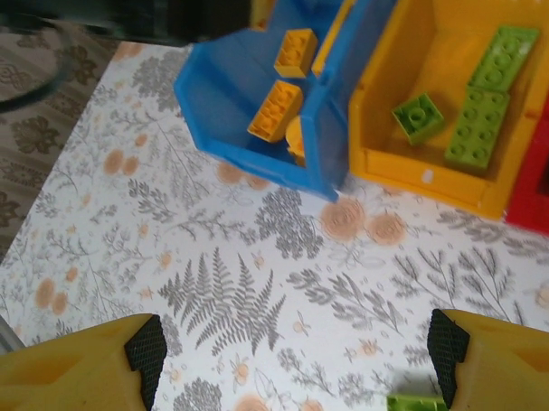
From the middle of the image, which direction, right or left, should a sideways sweep go so that it meets the orange-yellow bin at (447, 18) on its way to the border?
(A) right (B) left
Answer:
A
Is the red container at (535, 210) most distant from the right or left edge of the photo?
(A) right (B) left
Answer:
B
